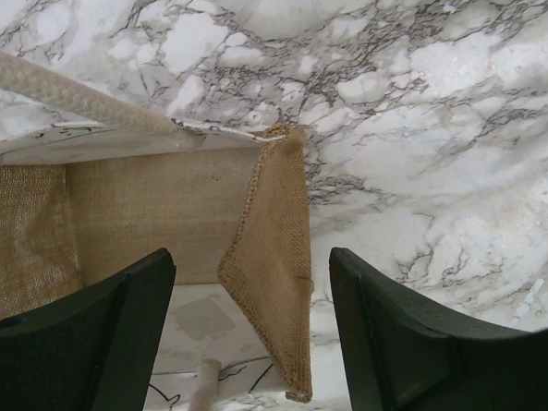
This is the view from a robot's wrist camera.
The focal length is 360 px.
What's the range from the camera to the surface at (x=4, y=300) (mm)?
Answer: 249
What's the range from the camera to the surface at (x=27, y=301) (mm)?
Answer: 267
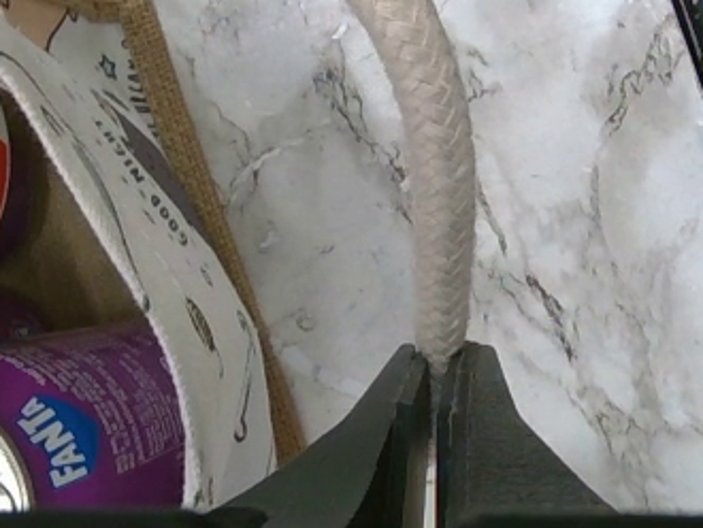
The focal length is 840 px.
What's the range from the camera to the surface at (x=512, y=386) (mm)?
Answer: 267
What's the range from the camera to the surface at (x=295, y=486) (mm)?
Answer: 86
